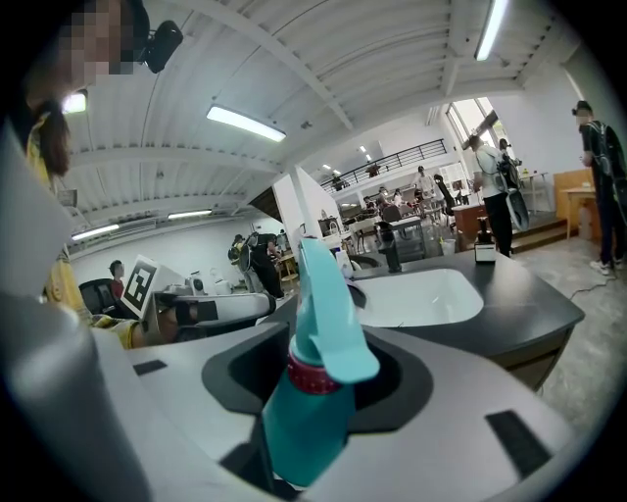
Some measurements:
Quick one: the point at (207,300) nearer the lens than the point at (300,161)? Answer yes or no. yes
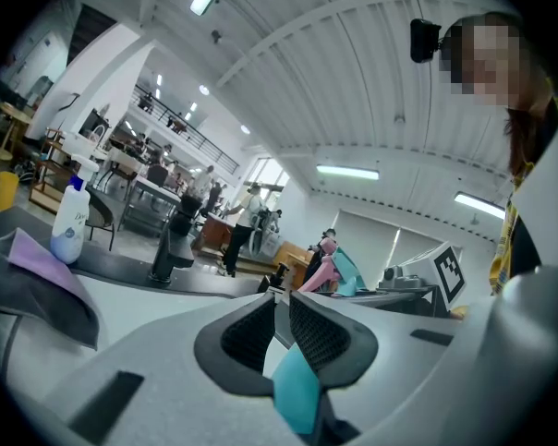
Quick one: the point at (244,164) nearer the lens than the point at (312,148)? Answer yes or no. no
